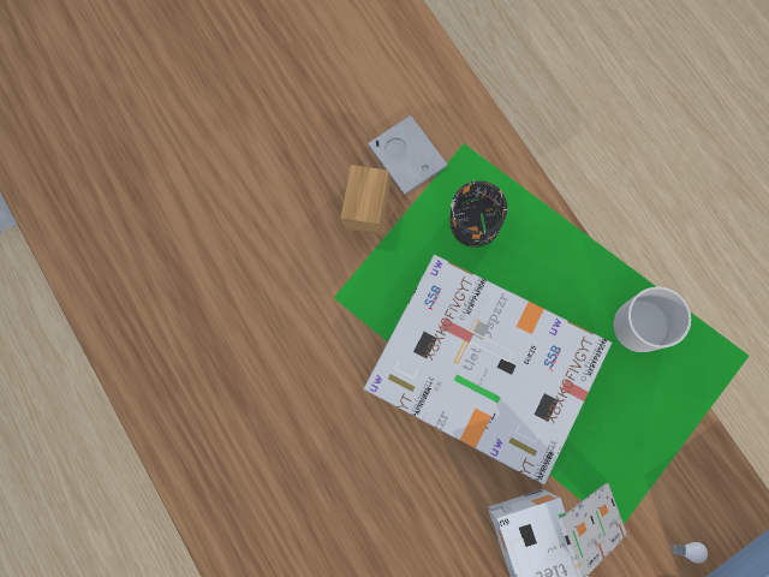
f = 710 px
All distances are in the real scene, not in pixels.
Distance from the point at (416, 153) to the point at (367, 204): 11 cm
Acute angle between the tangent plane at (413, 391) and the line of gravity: 90°
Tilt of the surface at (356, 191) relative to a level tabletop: 0°
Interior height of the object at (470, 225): 6 cm
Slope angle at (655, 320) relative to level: 0°
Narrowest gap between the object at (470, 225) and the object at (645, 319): 17 cm
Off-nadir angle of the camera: 11°
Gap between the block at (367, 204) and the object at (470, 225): 8 cm
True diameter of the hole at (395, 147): 3 cm
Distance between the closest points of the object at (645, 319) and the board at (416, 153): 28 cm
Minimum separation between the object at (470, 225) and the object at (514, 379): 4 cm
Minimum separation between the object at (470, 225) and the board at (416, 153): 5 cm
